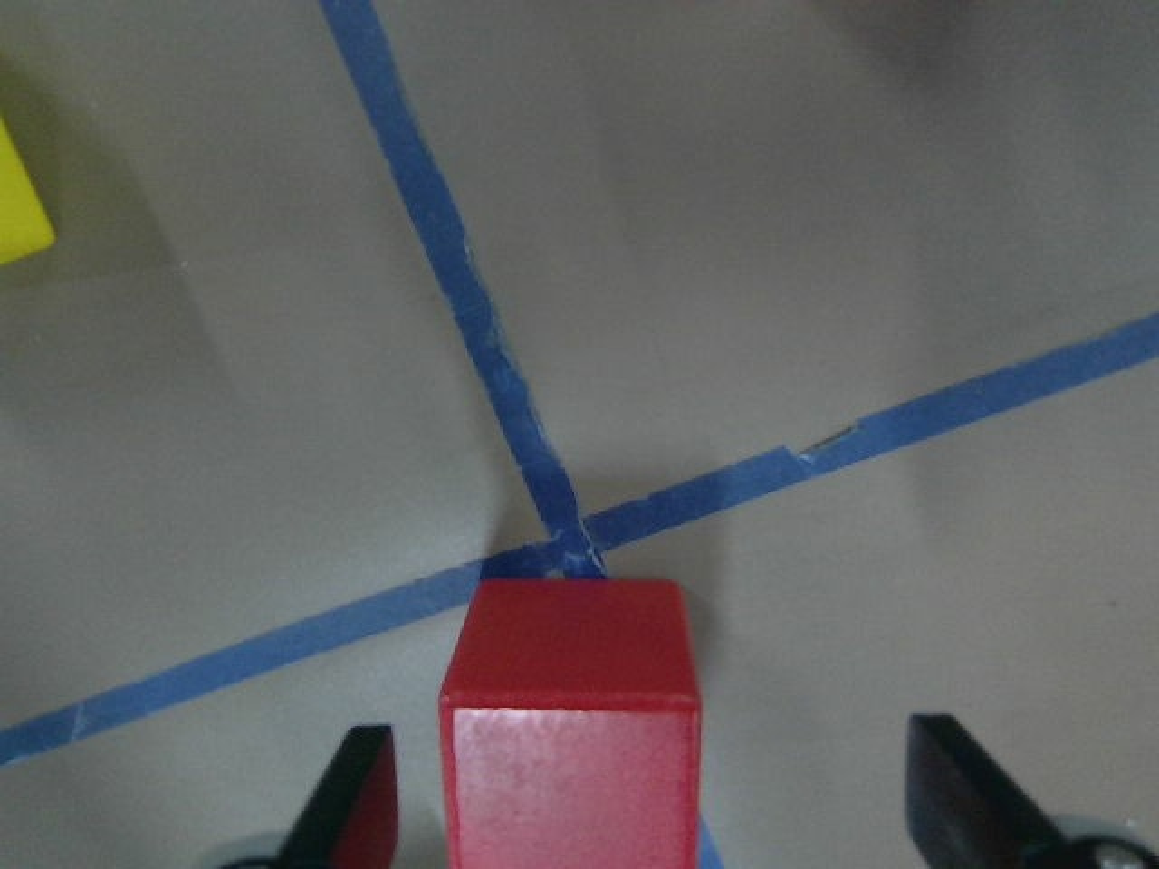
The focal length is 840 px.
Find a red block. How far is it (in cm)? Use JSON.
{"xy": [569, 705], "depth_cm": 15.9}
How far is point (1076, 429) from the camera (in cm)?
18.9
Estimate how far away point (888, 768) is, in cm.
21.5
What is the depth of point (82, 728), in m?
0.219
